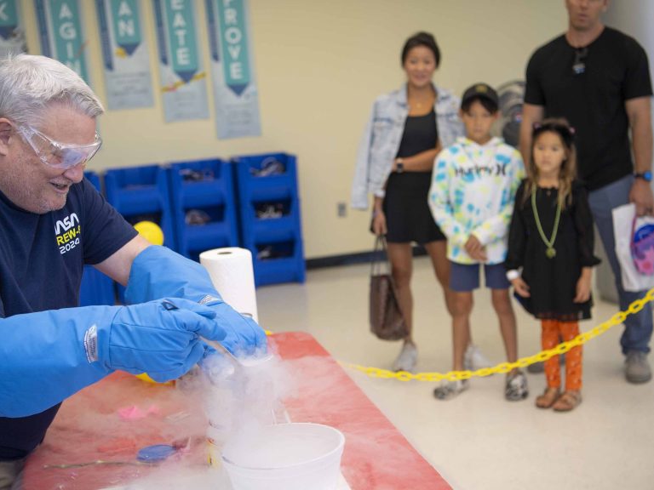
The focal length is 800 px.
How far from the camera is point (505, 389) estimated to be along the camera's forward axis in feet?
11.5

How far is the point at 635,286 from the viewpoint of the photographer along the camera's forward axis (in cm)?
339

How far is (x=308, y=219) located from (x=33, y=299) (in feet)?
14.9

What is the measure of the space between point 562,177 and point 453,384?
1.01 m

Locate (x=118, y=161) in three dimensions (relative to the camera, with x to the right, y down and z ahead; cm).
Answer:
(-147, -59, 560)

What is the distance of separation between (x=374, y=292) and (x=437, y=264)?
35 cm

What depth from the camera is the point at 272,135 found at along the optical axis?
5.88 metres

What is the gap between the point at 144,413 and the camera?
69.8 inches

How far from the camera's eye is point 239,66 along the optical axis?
5.74 metres

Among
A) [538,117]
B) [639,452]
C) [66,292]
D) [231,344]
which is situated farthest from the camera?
[538,117]

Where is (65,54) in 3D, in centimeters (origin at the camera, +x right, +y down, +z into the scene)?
(-180, -131, 544)

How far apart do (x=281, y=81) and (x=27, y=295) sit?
4511 mm

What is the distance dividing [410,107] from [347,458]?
253 centimetres

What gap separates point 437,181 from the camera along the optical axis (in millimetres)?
3457

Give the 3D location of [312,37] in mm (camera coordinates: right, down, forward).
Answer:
(-103, -1519, 5827)

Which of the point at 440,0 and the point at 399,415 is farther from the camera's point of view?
the point at 440,0

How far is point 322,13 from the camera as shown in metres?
5.82

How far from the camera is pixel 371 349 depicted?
13.7 ft

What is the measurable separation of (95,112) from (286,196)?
4.16 metres

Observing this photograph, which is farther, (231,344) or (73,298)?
(73,298)

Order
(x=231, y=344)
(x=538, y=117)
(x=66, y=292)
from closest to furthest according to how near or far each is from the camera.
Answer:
(x=231, y=344), (x=66, y=292), (x=538, y=117)

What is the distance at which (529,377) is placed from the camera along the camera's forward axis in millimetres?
3707
